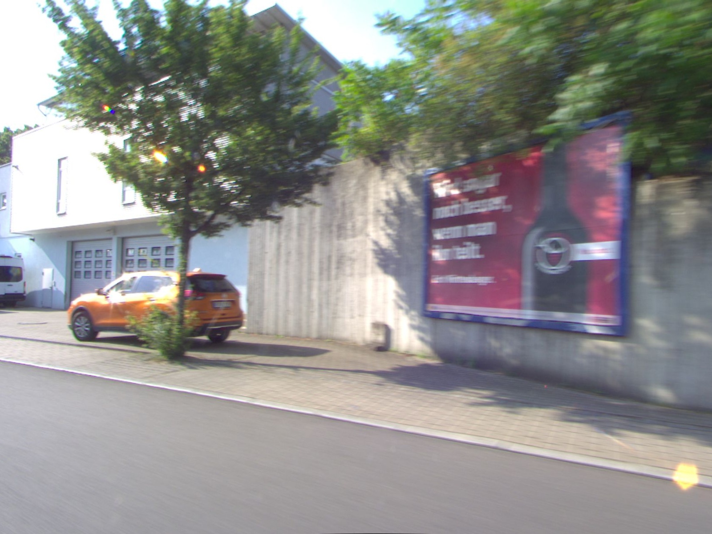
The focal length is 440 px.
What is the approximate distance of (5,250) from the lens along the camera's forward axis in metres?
28.5

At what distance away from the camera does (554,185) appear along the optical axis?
622 centimetres

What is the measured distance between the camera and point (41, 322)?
15.0m

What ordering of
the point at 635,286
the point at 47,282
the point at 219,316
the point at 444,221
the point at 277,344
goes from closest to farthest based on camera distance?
1. the point at 635,286
2. the point at 444,221
3. the point at 219,316
4. the point at 277,344
5. the point at 47,282

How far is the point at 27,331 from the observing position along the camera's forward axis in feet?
41.4

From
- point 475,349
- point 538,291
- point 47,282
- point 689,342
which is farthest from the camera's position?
point 47,282

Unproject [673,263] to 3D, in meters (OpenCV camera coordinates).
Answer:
(3.74, -0.04, 5.01)

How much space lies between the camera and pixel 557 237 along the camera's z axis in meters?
6.18

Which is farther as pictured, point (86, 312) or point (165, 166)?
point (86, 312)

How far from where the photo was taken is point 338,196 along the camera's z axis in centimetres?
1133

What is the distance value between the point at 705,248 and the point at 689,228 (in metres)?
0.29

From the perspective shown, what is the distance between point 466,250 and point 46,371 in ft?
23.4

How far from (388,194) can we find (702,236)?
595 cm

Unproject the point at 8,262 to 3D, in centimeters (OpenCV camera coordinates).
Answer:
(-1865, -20, 2429)

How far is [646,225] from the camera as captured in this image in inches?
207

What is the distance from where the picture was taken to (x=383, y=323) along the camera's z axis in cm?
960

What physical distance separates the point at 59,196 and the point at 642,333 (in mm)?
25277

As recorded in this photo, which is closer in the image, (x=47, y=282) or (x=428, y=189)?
(x=428, y=189)

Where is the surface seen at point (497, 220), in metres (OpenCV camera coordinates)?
(2.32, -0.74, 7.06)

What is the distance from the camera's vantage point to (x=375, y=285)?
9.96 meters

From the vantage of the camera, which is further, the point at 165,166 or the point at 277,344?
the point at 277,344

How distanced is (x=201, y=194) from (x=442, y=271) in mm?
4377

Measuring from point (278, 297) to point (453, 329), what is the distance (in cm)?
597
